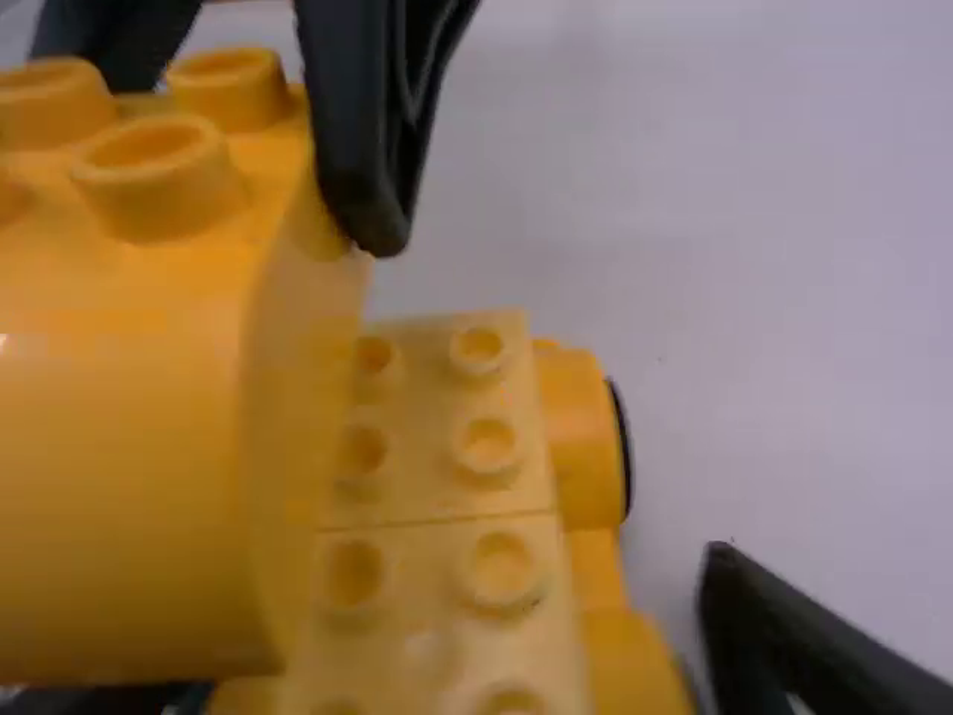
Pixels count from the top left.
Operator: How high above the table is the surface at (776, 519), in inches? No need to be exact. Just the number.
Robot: 0
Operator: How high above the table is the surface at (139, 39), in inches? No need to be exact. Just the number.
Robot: 3
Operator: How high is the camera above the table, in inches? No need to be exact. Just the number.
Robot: 4
